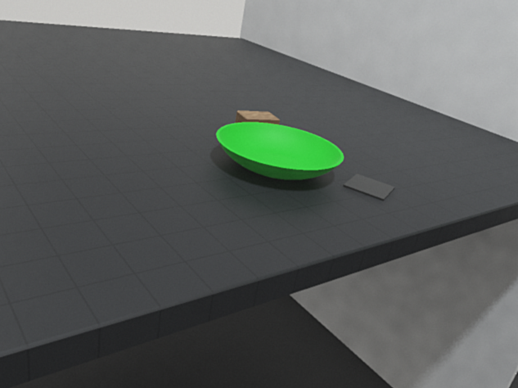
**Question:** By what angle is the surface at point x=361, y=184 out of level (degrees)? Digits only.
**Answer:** 0

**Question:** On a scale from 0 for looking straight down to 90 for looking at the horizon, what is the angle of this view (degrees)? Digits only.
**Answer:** 66

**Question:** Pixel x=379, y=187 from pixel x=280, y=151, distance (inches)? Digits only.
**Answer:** 6

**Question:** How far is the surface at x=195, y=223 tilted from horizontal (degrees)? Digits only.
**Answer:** 0

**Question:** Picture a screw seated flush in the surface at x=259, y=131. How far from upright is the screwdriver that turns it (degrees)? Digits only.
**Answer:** 49

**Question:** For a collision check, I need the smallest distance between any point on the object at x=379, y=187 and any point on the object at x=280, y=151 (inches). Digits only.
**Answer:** 1

